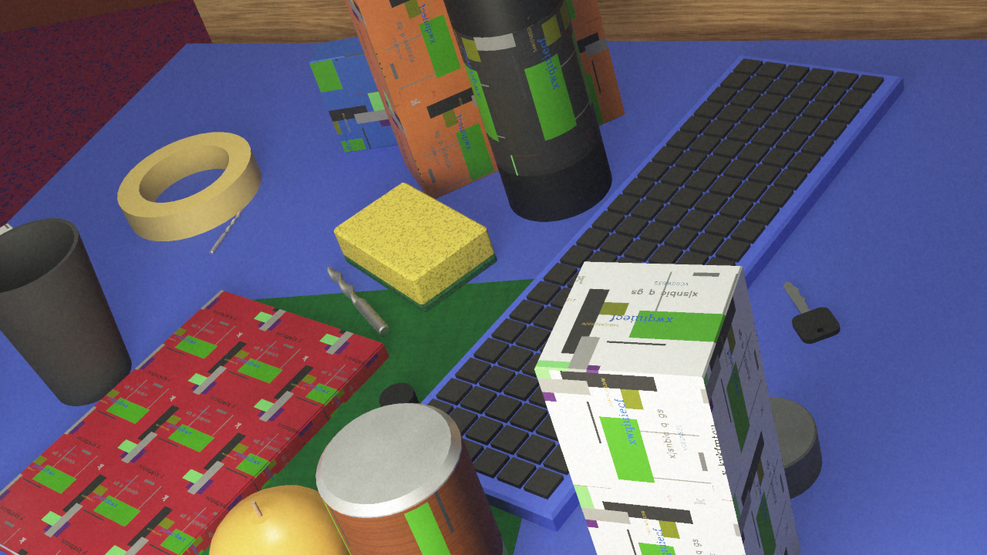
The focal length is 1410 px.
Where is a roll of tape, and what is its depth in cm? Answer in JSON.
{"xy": [198, 205], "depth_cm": 107.6}
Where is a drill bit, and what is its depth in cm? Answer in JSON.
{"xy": [224, 233], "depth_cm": 107.5}
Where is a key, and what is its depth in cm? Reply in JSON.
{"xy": [811, 320], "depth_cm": 83.0}
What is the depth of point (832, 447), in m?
0.76
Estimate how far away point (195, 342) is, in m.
0.96
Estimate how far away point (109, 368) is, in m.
0.95
